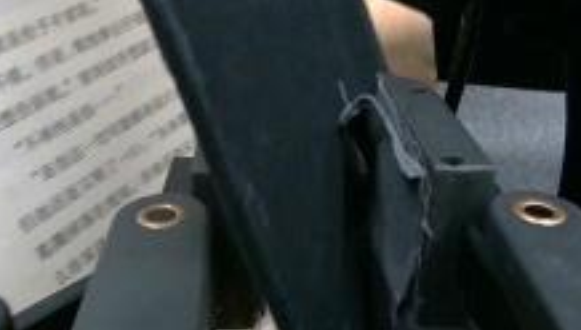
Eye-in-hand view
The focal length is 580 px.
In camera coordinates, the surface at 115,283 has a depth of 63 mm.
From the viewpoint of this photo, the surface at 534,224 is 73 mm away.
From where the picture was taken, the surface at 169,272 is about 66 mm away.
Of the surface at 403,89 and the surface at 65,326, the more distant from the viewpoint is the surface at 403,89.
The range from the camera to the surface at 139,275 is 65 mm.
The surface at 409,30 is at a depth of 416 mm.
The distance from the surface at 115,283 to the surface at 534,224 is 51 mm.
